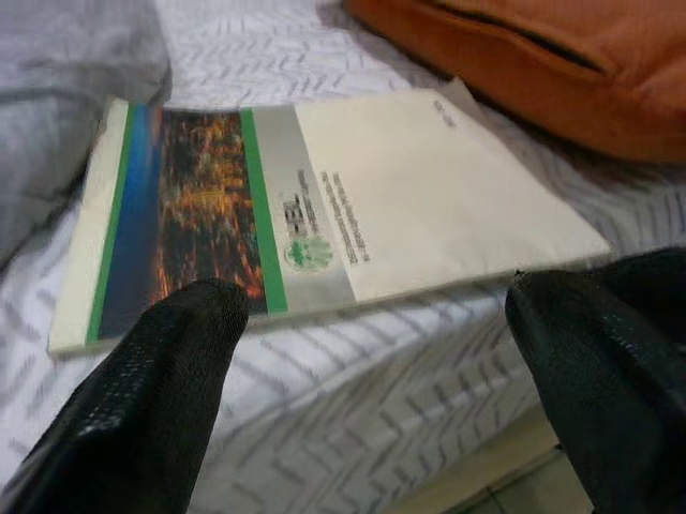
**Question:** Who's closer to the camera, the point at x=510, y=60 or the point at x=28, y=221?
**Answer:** The point at x=28, y=221

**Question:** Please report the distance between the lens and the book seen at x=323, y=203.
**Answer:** Approximately 26.1 centimeters

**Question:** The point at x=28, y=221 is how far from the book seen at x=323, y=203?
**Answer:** Approximately 15.7 centimeters

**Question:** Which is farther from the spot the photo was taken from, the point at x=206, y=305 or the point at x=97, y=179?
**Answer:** The point at x=97, y=179

